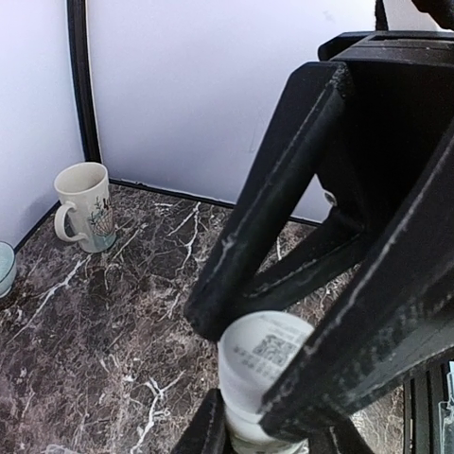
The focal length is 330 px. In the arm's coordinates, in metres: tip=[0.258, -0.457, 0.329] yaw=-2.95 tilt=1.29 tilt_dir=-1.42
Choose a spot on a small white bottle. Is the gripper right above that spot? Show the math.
Small white bottle: at (261, 342)
Going straight down, the gripper lands at: (270, 400)
Offset right in the image: about -0.006 m
Offset up in the image: about 0.003 m
Image right, in the arm's axes = (cos(yaw), sin(yaw)) = (cos(-2.95), sin(-2.95)) = (-0.982, -0.190)
Image up, in the arm's axes = (-sin(yaw), cos(yaw)) = (0.190, -0.982)
Move = offset right * image right + offset up * image up = -0.006 * (-0.982, -0.190) + 0.003 * (0.190, -0.982) = (0.006, -0.002) m
Target = tip + move = (0.258, -0.457) + (0.006, -0.002) = (0.264, -0.459) m
Length of the move = sqrt(0.006^2 + (-0.002)^2) = 0.006 m
Lined up (within 0.02 m)? 0.006 < 0.02, so yes
